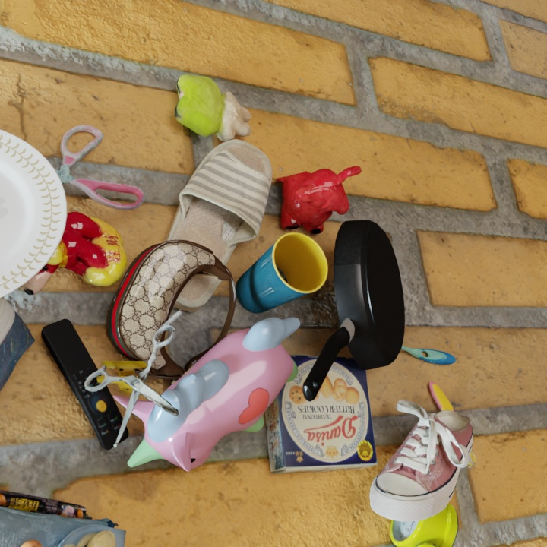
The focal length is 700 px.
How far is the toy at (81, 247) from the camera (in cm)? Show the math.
Edge pixels: (22, 289), (119, 235)
True span across the line of sight ≈ 12.7 cm
Span in pixels = √((119 - 22)² + (289 - 235)²) = 111 px
Distance from the camera = focal length · true span / span in pixels = 700 · 12.7 / 111 = 80.1 cm
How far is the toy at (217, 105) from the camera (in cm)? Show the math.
Edge pixels: (174, 114), (250, 114)
True span across the line of sight ≈ 10.6 cm
Span in pixels = 250 - 174 = 76 px
Distance from the camera = focal length · true span / span in pixels = 700 · 10.6 / 76 = 97.6 cm
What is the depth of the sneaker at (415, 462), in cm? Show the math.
Edge pixels: (441, 411), (405, 521)
True span across the line of sight ≈ 15.1 cm
Span in pixels = √((441 - 405)² + (521 - 411)²) = 116 px
Distance from the camera = focal length · true span / span in pixels = 700 · 15.1 / 116 = 91.1 cm
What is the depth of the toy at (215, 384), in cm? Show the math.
Edge pixels: (132, 454), (297, 329)
True span across the line of sight ≈ 22.9 cm
Span in pixels = √((297 - 132)² + (454 - 329)²) = 207 px
Distance from the camera = focal length · true span / span in pixels = 700 · 22.9 / 207 = 77.4 cm
